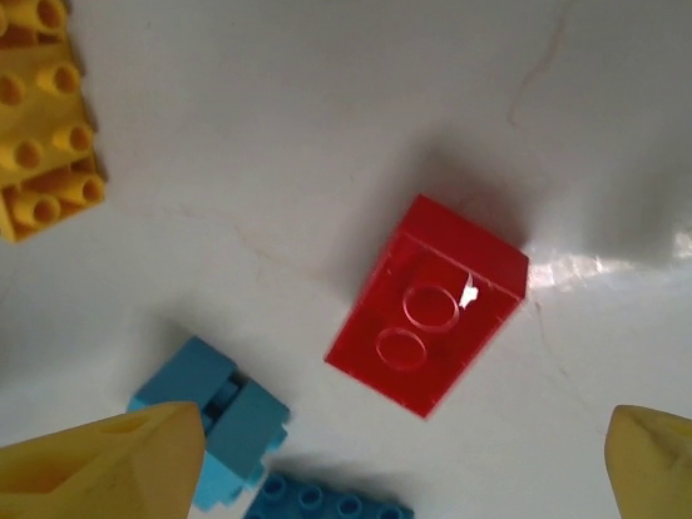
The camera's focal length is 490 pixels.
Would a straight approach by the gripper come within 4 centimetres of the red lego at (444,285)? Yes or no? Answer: Yes
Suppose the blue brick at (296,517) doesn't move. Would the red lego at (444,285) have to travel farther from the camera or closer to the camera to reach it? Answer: Farther
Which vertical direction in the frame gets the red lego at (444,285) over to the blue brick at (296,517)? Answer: Down
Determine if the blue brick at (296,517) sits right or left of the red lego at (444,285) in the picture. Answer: Left
